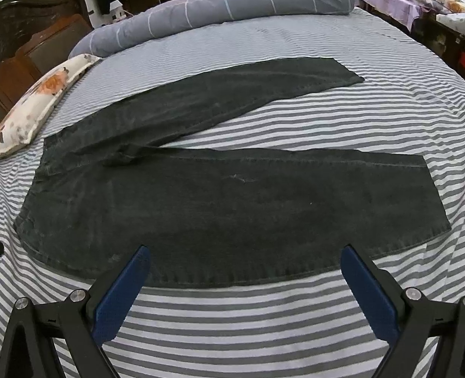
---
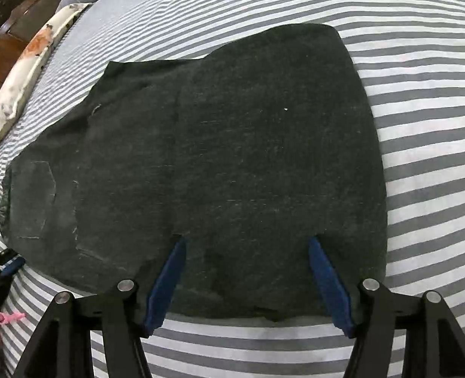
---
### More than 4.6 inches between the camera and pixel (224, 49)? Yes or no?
yes

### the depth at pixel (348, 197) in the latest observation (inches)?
4.8 inches

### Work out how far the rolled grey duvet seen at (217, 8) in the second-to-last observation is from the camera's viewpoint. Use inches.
32.7 inches

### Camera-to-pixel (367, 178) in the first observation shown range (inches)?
11.6 inches

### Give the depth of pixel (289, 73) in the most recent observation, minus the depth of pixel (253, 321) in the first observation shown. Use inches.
-2.8 inches

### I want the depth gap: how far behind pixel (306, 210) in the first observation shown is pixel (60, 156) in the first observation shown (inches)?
6.6 inches

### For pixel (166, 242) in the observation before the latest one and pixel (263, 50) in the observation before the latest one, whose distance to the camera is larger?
pixel (263, 50) in the observation before the latest one

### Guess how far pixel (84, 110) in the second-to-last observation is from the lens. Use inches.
23.5 inches

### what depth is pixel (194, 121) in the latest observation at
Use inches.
6.7 inches

